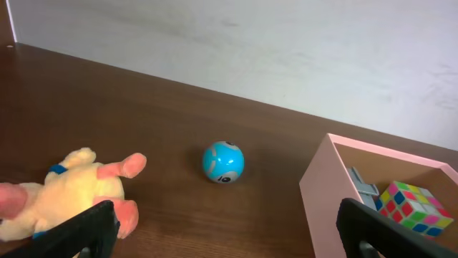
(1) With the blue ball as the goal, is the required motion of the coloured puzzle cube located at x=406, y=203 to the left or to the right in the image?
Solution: left
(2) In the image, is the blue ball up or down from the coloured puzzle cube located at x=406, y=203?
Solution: up
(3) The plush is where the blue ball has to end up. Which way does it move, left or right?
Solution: left
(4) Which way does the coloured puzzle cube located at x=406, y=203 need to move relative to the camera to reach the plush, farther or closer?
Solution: closer
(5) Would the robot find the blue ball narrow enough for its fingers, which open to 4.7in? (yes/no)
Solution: yes
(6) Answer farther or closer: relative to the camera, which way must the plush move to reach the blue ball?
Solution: farther
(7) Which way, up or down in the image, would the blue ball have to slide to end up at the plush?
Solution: down
